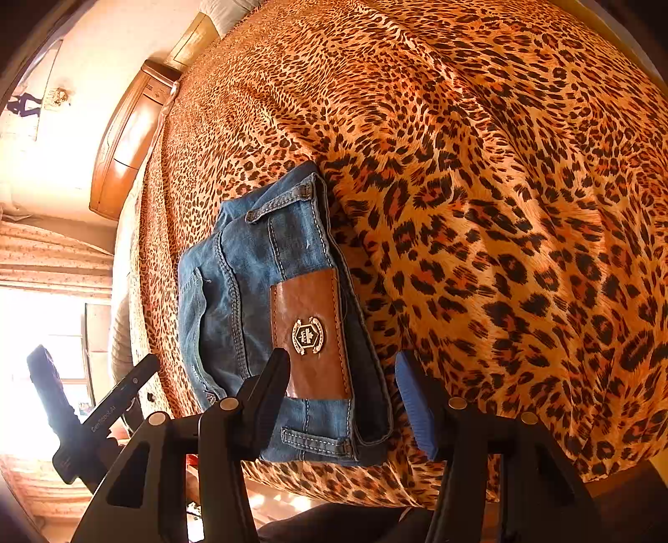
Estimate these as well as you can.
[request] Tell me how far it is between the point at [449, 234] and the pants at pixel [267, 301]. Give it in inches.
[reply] 5.4 inches
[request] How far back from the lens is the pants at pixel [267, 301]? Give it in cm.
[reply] 18.6 centimeters
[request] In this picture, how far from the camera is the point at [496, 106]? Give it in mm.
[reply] 135 millimeters
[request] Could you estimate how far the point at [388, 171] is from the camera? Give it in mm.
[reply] 183 millimeters
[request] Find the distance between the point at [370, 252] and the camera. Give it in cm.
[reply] 17.7 centimeters
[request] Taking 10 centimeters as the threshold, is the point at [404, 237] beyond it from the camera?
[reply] yep
